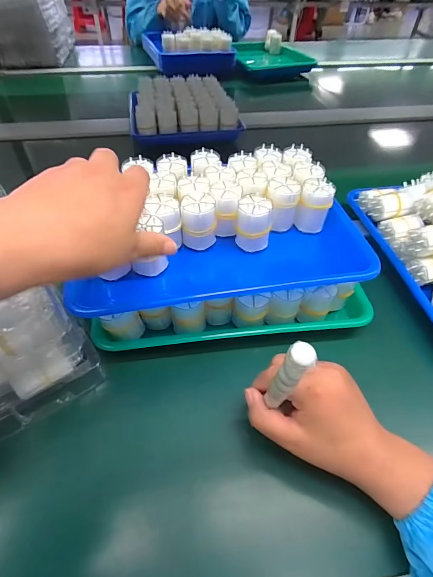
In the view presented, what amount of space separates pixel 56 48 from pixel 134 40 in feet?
1.177

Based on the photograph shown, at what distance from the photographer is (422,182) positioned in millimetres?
553

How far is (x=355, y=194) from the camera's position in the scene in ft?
1.924

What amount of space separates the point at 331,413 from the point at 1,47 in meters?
1.410

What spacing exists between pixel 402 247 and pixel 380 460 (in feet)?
1.038

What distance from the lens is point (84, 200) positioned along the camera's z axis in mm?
211

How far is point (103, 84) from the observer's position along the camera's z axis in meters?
1.552

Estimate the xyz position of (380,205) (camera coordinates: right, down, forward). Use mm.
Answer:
(249, -126, 520)

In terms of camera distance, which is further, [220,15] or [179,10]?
[220,15]

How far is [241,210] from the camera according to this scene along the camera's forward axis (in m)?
0.380

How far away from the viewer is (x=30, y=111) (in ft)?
4.028

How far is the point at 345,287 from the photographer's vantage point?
17.21 inches

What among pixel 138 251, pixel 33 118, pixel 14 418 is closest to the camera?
pixel 138 251

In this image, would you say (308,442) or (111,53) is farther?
(111,53)

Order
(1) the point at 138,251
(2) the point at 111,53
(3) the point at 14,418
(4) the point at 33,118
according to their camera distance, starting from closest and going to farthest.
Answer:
(1) the point at 138,251 < (3) the point at 14,418 < (4) the point at 33,118 < (2) the point at 111,53

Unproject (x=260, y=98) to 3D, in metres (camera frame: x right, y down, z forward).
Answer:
(0.156, -0.673, 1.212)

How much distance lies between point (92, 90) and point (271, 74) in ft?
2.810

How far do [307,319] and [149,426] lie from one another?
0.825 ft

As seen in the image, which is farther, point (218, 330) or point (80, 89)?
point (80, 89)

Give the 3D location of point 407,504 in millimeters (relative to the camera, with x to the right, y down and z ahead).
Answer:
(147, 166, 264)

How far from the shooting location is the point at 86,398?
390mm

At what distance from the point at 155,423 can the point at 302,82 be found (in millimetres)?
1214

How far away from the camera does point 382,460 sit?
10.72 inches
